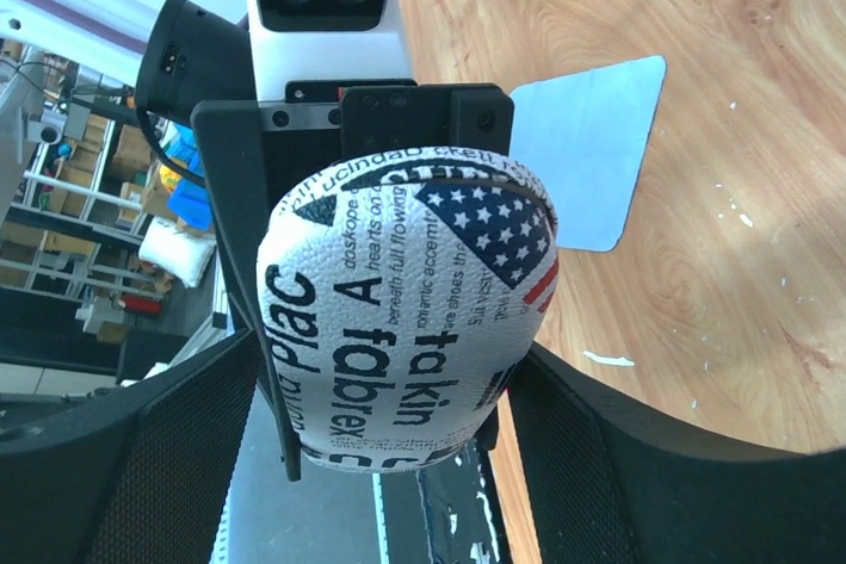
Right now, the light blue cloth @ column 585, row 111 is 29.8 centimeters from the gripper tips.
